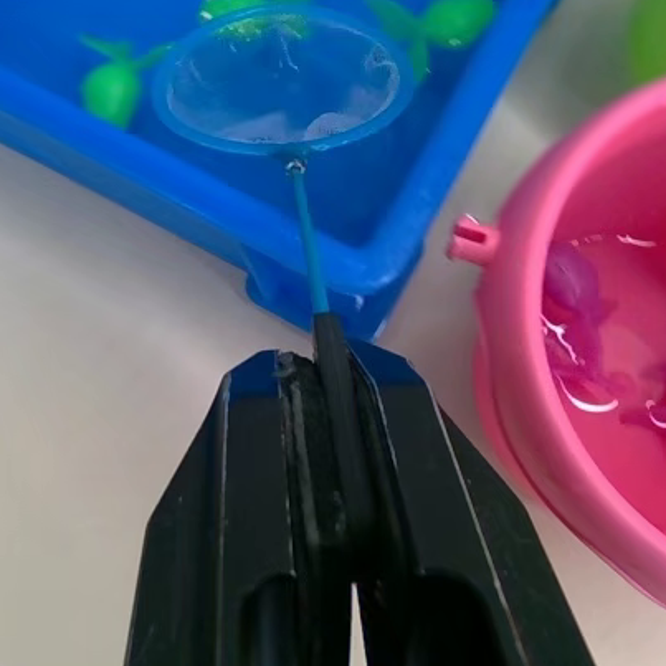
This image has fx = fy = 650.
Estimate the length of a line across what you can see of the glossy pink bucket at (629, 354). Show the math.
True size: about 9.8 cm
Opposite edges: (629, 95), (629, 580)
Apparent size = 580 - 95 = 485 px
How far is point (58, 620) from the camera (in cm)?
20.7
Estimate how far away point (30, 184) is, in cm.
23.9
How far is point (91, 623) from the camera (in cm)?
20.6
